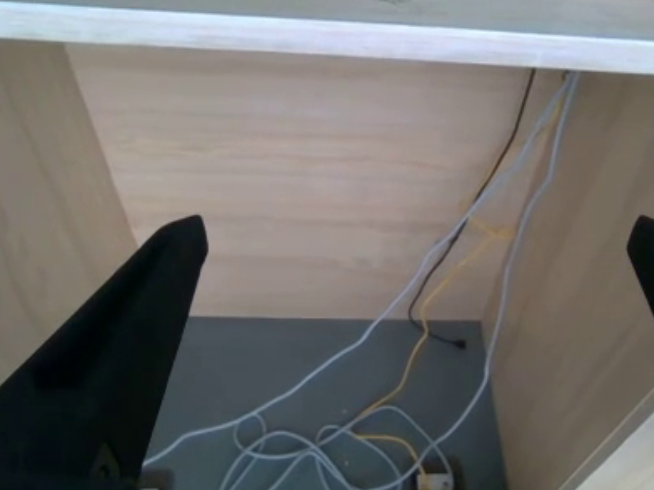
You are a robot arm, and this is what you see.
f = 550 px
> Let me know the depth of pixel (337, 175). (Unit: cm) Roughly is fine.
99 cm.
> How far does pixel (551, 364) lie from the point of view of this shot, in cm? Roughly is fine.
87 cm.
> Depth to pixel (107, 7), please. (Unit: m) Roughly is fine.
0.27 m.
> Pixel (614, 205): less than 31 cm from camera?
No.
